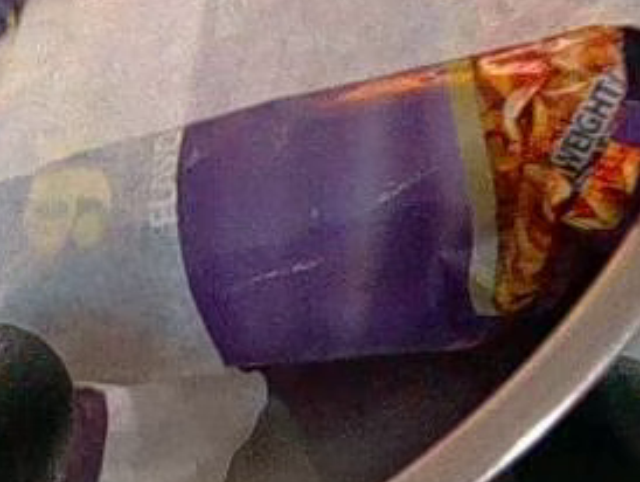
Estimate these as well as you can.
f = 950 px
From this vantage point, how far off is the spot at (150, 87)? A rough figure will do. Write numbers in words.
four inches
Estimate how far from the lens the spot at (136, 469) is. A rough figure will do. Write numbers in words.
four inches
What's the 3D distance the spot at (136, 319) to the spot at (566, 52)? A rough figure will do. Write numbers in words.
two inches
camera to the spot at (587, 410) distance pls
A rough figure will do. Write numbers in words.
four inches
